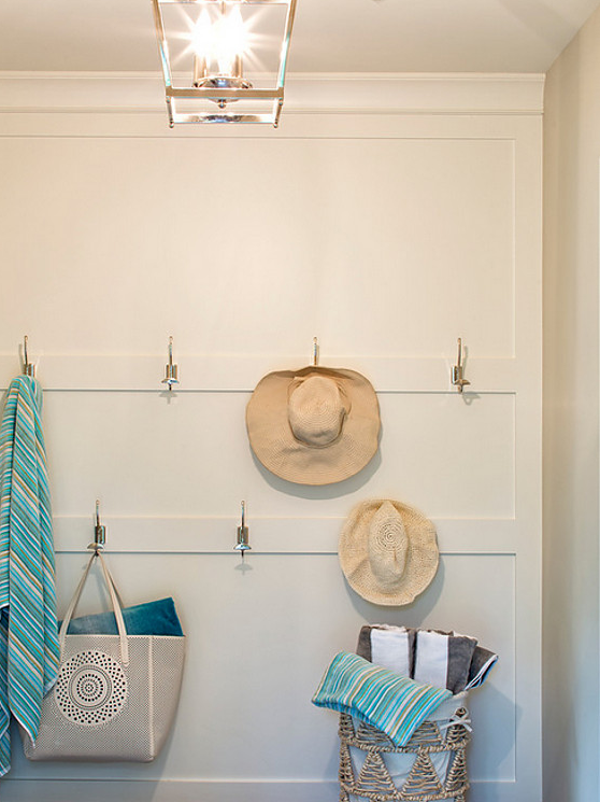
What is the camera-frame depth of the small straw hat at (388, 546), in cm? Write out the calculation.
Edge pixels: (388, 499), (388, 607)
True size parallel to the image plane ~ 30.0 cm
Apparent size = 607 - 499 = 108 px
Focal length ~ 880 px
Distance from the camera = focal length * true size / apparent size = 880 * 30.0 / 108 = 244.4 cm
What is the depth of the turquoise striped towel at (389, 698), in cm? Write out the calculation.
Edge pixels: (325, 670), (425, 720)
True size parallel to the image plane ~ 27.4 cm
Apparent size = sqrt((425 - 325)**2 + (720 - 670)**2) = 112 px
Distance from the camera = focal length * true size / apparent size = 880 * 27.4 / 112 = 215.3 cm
